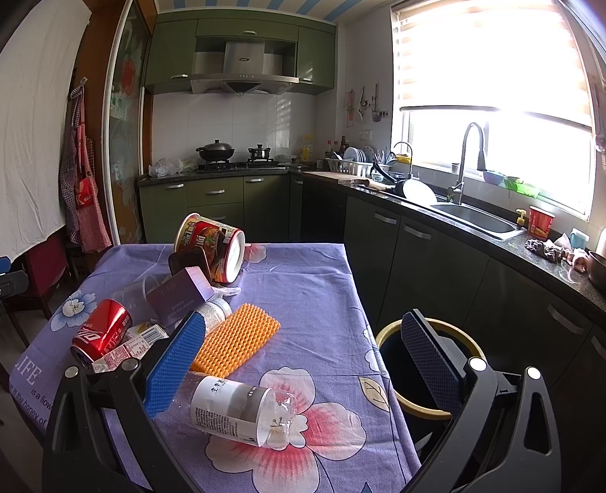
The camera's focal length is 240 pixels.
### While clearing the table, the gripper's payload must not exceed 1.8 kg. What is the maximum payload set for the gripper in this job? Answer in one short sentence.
The maximum payload is 1.8 kg.

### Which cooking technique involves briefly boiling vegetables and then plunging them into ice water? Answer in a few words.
Blanching

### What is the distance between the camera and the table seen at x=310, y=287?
465 mm

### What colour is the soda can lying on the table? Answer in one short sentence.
The soda can is red.

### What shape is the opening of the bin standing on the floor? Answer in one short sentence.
The bin's opening is round.

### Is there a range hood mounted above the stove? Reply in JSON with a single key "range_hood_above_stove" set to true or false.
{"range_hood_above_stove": true}

